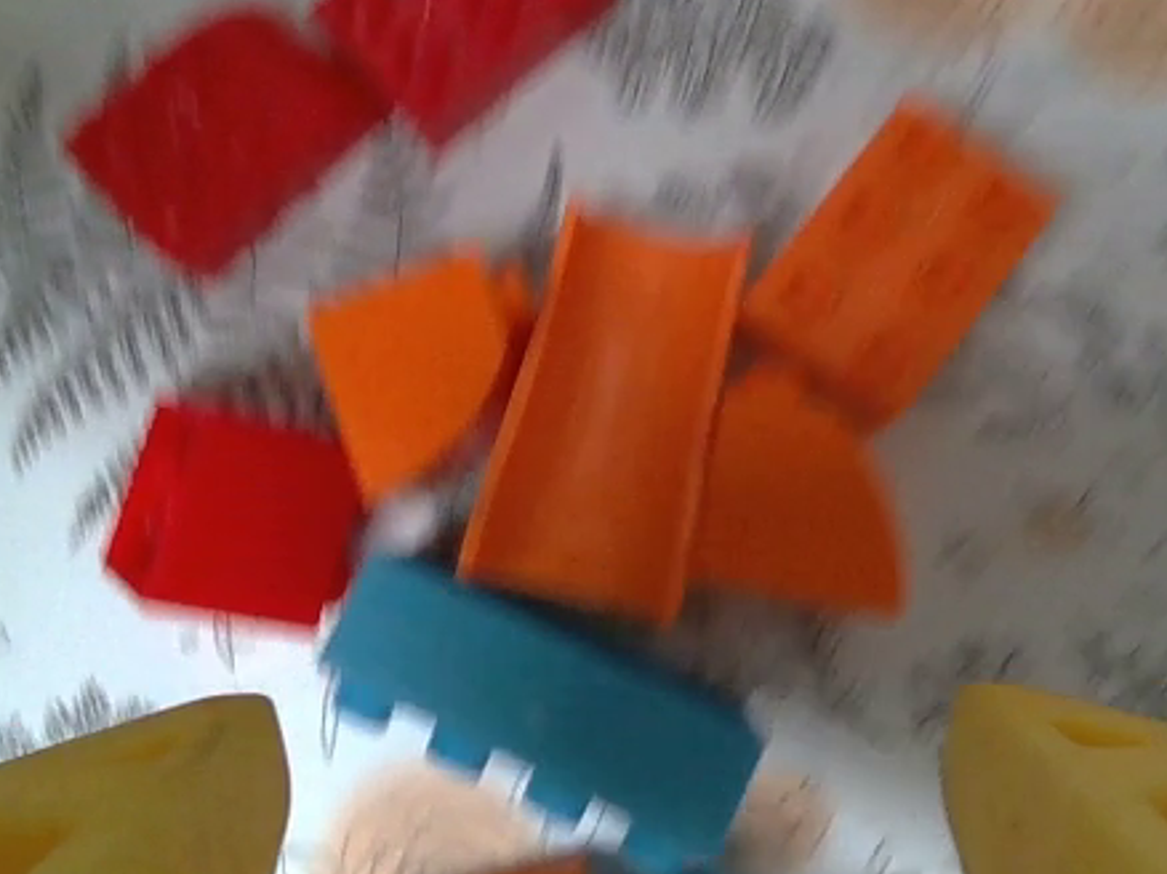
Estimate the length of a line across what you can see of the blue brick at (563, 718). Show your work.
Physical span ≈ 6.3 cm
Edge pixels: (345, 605), (737, 809)
Span in pixels = √((737 - 345)² + (809 - 605)²) = 442 px
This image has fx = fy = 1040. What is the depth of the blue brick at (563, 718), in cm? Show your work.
Distance from the camera = focal length · physical span / span in pixels = 1040 · 6.3 / 442 = 14.8 cm
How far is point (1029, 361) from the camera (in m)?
0.19
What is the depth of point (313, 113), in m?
0.18
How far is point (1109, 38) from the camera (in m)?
0.20
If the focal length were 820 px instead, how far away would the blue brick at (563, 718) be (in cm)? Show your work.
Distance from the camera = focal length · physical span / span in pixels = 820 · 6.3 / 442 = 11.7 cm
